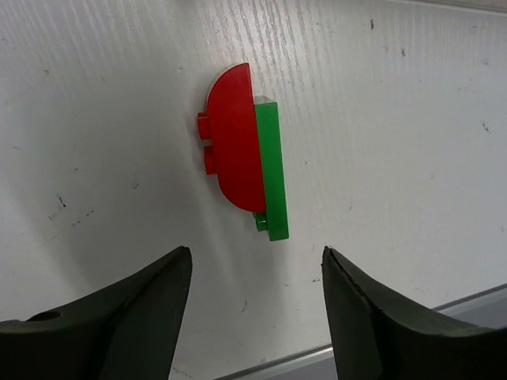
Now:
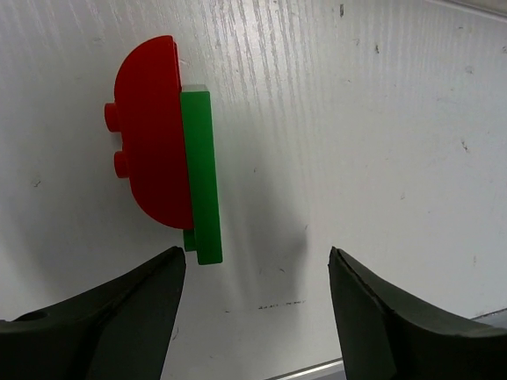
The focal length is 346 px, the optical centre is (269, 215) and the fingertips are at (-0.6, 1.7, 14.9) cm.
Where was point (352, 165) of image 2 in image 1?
[387, 152]
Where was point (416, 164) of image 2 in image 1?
[443, 147]
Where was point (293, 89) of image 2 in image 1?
[334, 93]
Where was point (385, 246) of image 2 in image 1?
[419, 221]
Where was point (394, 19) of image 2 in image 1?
[417, 26]
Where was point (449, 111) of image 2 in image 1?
[469, 99]
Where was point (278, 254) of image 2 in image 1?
[327, 231]
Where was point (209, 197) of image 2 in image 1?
[277, 187]
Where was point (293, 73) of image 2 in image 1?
[334, 79]
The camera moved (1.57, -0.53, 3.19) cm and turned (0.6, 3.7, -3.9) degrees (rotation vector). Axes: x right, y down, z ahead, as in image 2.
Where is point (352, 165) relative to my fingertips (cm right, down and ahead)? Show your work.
In image 1: (387, 152)
Lens distortion: small
Without the rotation = (387, 152) rotated by (-0.6, -3.7, 3.9) degrees = (366, 164)
Disparity in x = 366 - 352 = 14 px
Pixels from centre = 366 - 269 = 97 px
Depth = (focal length × move right - pixels from centre × move ahead) / disparity = (346 × 1.57 - 97 × 3.19) / 14 = (543.22 - 309.43) / 14 = 233.79 / 14 = 16.7 cm
Right of the camera = (x - centre x) × depth / focal length = (352 - 269) × 16.7 / 346 = 4.0 cm
Down from the camera = (y - centre y) × depth / focal length = (165 - 215) × 16.7 / 346 = -2.4 cm
Offset = (right, down, depth) - fingertips = (4.0, -2.4, 16.7) - (-0.6, 1.7, 14.9) = (4.6, -4.1, 1.8) cm
Is that point where the fingertips would close? no
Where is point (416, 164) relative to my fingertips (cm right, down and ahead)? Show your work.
In image 1: (443, 147)
Lens distortion: small
Without the rotation = (443, 147) rotated by (-0.6, -3.7, 3.9) degrees = (419, 164)
Disparity in x = 419 - 416 = 3 px, too small to triangulate
Depth ≈ 17.2 cm
Right of the camera = (x - centre x) × depth / focal length = (416 - 269) × 17.2 / 346 = 7.3 cm
Down from the camera = (y - centre y) × depth / focal length = (164 - 215) × 17.2 / 346 = -2.5 cm
Offset = (right, down, depth) - fingertips = (7.3, -2.5, 17.2) - (-0.6, 1.7, 14.9) = (7.9, -4.2, 2.3) cm
Is that point where the fingertips would close? no
